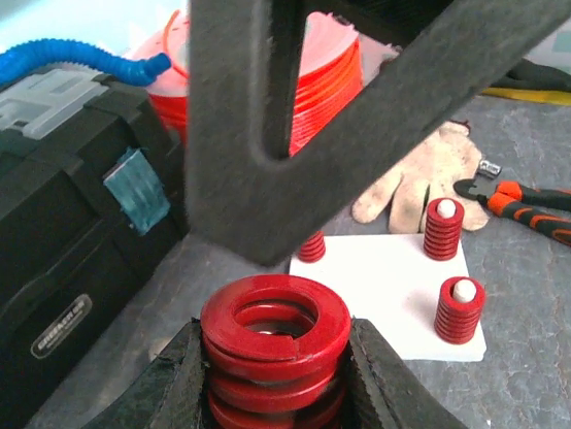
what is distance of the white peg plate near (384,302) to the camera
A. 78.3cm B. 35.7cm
B

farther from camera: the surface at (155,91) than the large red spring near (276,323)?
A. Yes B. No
A

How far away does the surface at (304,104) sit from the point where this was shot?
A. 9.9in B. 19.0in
B

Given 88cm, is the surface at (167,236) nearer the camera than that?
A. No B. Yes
B

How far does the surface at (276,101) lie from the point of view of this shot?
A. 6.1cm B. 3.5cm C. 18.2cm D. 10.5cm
A

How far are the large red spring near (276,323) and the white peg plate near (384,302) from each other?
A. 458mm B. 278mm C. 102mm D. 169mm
B

